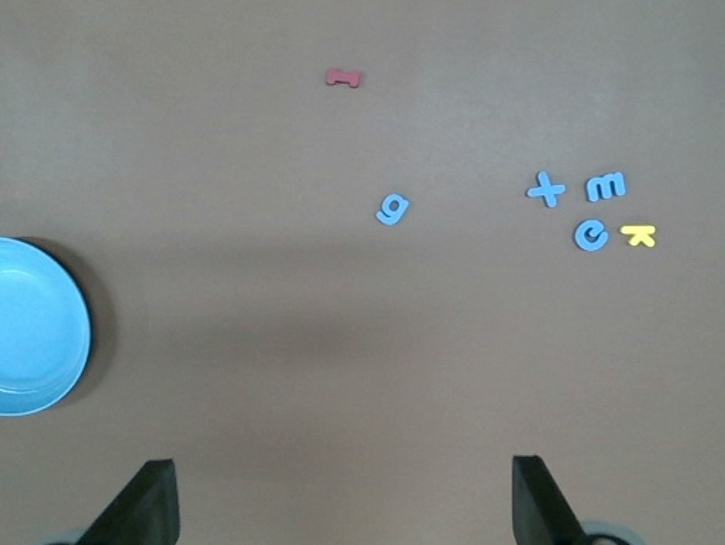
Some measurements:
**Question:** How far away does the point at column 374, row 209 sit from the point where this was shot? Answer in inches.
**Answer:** 23.4in

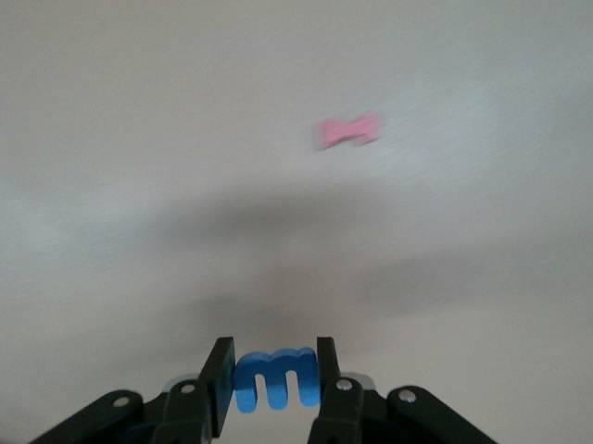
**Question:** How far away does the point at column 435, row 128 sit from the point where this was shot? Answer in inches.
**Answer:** 8.5in

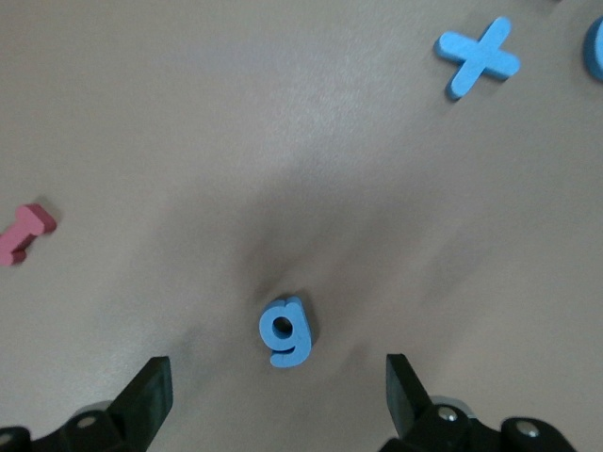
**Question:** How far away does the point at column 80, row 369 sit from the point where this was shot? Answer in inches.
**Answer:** 7.6in

